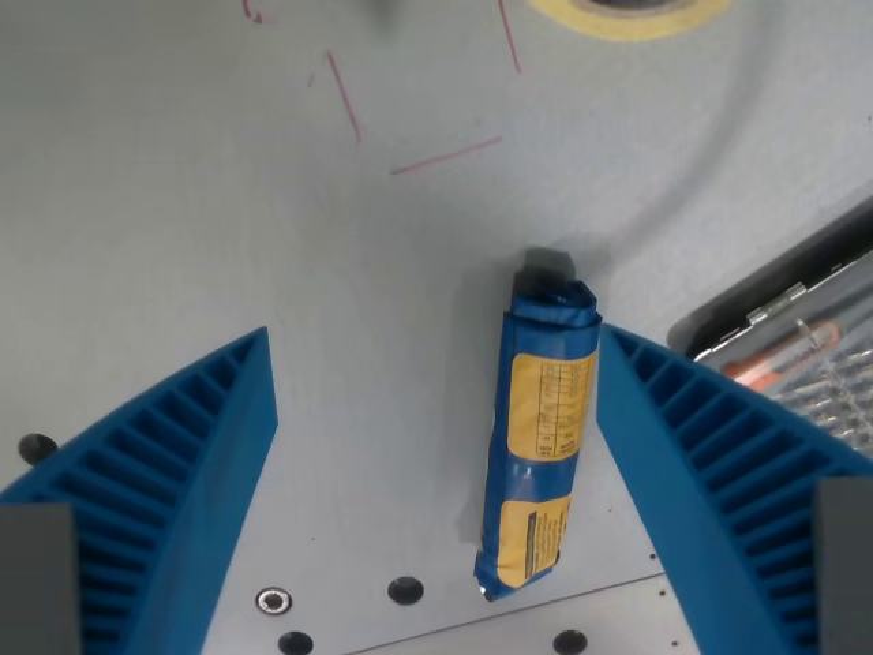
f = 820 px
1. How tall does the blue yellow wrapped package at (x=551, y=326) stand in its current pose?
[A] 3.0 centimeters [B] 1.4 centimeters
A
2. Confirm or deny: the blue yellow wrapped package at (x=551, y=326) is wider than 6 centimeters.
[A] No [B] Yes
A
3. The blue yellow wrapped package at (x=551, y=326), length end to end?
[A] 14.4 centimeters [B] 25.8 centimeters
A
